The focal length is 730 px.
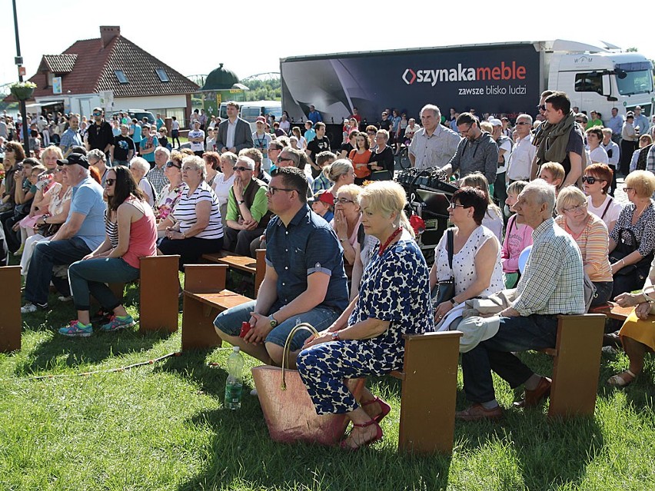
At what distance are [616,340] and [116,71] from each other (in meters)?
52.1

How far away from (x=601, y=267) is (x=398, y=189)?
218 cm

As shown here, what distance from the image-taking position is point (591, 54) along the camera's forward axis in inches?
857

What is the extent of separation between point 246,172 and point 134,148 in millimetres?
11224

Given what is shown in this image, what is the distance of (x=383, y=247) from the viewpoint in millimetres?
3910

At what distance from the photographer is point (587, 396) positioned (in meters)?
4.31

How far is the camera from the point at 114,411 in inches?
180

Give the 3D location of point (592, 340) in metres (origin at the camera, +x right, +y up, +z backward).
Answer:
(1.57, -0.56, -4.30)

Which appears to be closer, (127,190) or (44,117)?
(127,190)

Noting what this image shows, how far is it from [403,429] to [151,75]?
54.1 metres

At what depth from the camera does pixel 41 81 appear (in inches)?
2228

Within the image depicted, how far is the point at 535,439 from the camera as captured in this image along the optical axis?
402cm

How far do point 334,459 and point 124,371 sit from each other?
2.18 metres

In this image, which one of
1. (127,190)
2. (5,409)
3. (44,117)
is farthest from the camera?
(44,117)

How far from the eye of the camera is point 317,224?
4637 millimetres

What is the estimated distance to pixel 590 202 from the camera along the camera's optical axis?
21.1ft

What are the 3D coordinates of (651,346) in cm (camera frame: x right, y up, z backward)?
(208, -65, -466)

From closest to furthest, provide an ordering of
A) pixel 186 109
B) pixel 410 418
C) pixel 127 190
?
pixel 410 418
pixel 127 190
pixel 186 109

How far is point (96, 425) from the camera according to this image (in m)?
4.34

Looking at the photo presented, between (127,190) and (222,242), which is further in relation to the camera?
(222,242)

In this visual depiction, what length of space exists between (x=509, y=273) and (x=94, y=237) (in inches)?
155

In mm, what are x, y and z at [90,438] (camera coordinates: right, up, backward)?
(-1355, -1103, -4156)

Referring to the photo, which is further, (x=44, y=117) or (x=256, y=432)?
(x=44, y=117)
